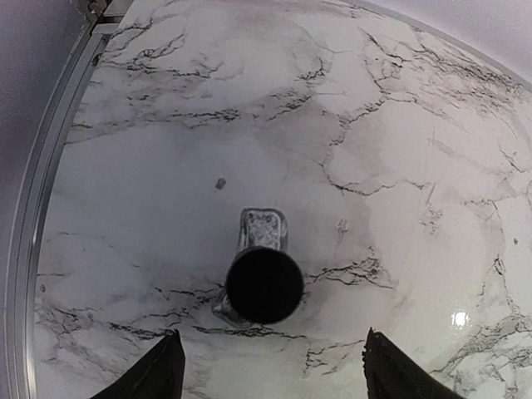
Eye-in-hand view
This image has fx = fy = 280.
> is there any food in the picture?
no, there isn't any
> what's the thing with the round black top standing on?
a white marble-patterned surface
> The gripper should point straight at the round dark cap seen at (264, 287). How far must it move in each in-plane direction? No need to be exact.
0 cm left, then 5 cm up
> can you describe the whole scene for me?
the camera looks down at a glossy white surface with grey marble-like veins, where an object with a round black top and a greyish, clear-looking part behind it sits near the middle. two dark gripper fingers poke in from the bottom edge. there's a metallic strip along the left side and a small bright reflection on the right.
